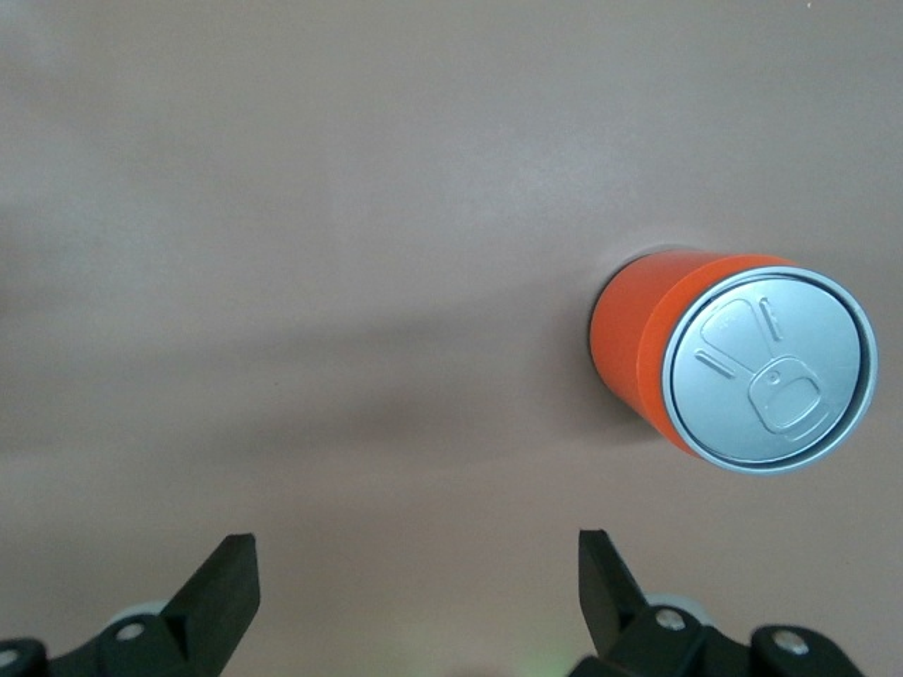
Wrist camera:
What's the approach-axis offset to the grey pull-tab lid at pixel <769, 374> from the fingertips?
25.4 cm.
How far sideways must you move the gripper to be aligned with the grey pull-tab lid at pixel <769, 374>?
25.5 cm right.
